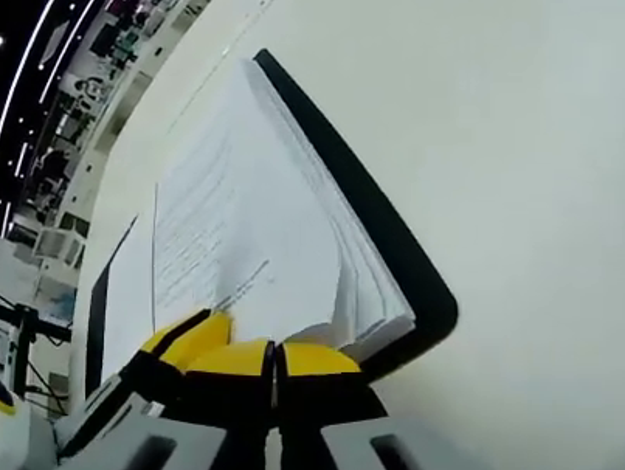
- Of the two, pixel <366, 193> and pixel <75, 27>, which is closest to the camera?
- pixel <366, 193>
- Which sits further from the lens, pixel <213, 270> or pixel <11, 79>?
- pixel <11, 79>
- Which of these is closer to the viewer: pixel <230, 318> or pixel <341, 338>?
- pixel <341, 338>
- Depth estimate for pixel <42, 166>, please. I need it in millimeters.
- about 3640 mm
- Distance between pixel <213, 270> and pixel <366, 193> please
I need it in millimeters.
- about 111 mm
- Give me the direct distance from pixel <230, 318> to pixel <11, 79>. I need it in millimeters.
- about 5866 mm
